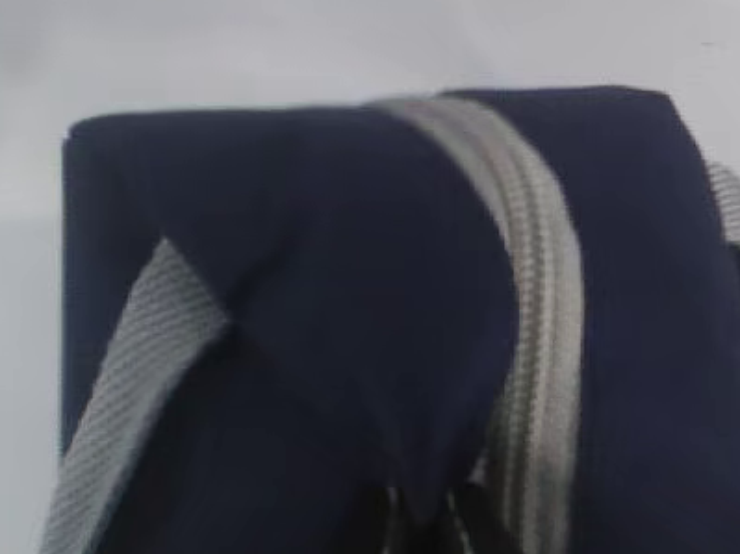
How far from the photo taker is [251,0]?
1.406 ft

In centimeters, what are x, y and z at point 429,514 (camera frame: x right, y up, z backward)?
(0.7, -2.7, -10.4)

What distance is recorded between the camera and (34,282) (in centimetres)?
36.3

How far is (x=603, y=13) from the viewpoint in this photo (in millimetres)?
434

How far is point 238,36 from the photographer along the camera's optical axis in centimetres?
42.0

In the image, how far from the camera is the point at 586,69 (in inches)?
16.55

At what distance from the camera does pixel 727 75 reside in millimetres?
423

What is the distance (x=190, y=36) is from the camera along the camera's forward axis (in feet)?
1.368

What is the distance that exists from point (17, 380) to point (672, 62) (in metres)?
0.315

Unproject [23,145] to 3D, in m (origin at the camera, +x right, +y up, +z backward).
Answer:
(-0.143, 0.054, -0.389)

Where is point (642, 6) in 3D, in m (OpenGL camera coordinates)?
(0.130, 0.129, -0.437)

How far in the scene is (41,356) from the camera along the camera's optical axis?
35.1cm

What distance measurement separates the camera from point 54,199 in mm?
379
